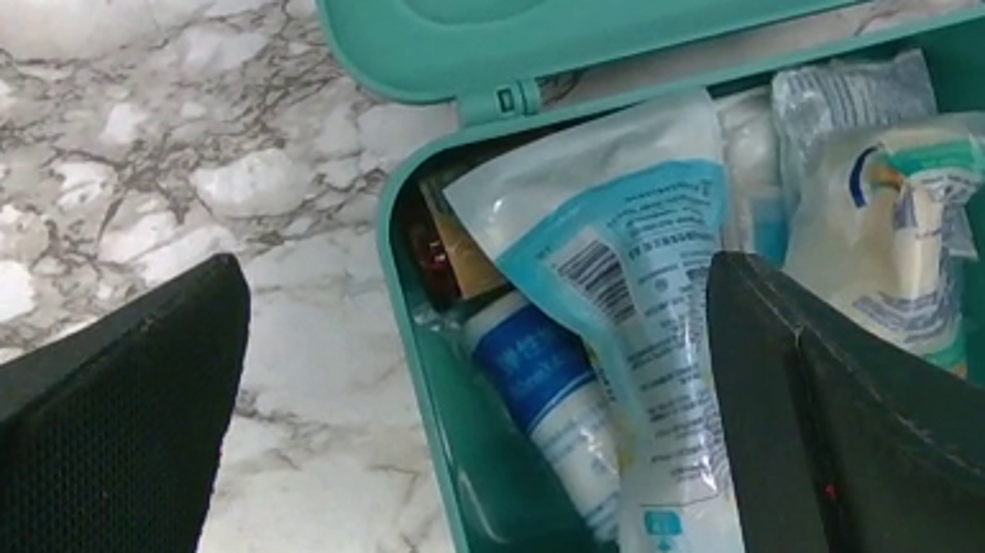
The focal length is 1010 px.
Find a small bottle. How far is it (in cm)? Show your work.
Pixel: (543, 375)
Endpoints: (530, 435), (600, 387)
Apparent size = √((600 - 530)² + (435 - 387)²) = 85 px
Real size ≈ 2.7 cm
Depth = focal length · real size / apparent size = 1010 · 2.7 / 85 = 32.1 cm
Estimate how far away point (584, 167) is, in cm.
29.7
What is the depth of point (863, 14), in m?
0.39
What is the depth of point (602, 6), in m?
0.26
